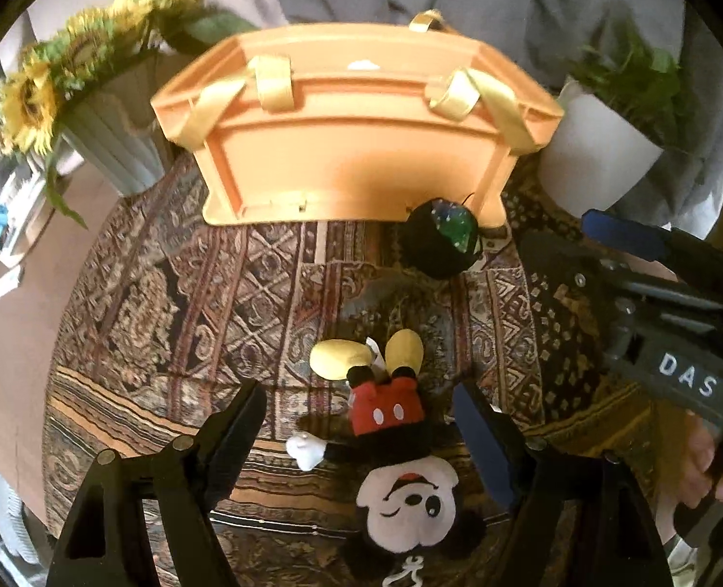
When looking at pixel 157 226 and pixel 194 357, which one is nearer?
pixel 194 357

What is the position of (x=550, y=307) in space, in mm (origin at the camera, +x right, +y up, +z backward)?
(175, -11, -236)

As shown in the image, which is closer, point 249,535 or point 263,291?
point 249,535

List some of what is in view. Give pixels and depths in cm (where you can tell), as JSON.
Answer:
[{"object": "Mickey Mouse plush", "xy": [392, 441], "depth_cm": 15.0}, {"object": "white potted plant", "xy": [604, 151]}, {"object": "orange basket", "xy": [353, 156], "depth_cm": 20.7}]

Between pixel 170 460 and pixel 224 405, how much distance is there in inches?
5.53

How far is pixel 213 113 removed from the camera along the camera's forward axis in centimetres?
14.3

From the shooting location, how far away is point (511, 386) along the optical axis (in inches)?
7.97

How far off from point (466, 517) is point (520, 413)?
0.294 feet

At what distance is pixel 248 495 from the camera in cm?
16.0

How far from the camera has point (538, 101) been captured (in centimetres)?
15.6

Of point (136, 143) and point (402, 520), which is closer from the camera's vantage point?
point (402, 520)

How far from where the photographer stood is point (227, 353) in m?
0.206

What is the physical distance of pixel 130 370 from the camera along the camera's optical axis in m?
0.190

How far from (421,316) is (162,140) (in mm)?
359

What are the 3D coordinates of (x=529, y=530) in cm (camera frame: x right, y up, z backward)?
(3.7, -5.1, -4.1)

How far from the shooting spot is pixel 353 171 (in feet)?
0.726

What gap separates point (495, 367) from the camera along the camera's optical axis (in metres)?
0.209

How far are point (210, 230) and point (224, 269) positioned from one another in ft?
0.164
